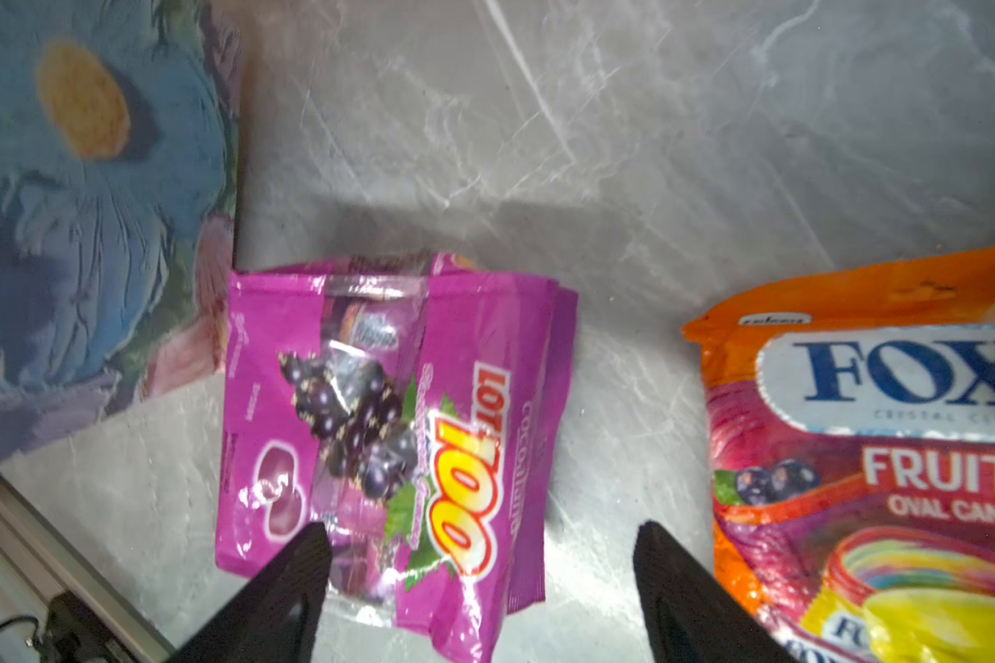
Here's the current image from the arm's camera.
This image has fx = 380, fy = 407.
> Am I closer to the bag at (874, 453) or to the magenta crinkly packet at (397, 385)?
magenta crinkly packet
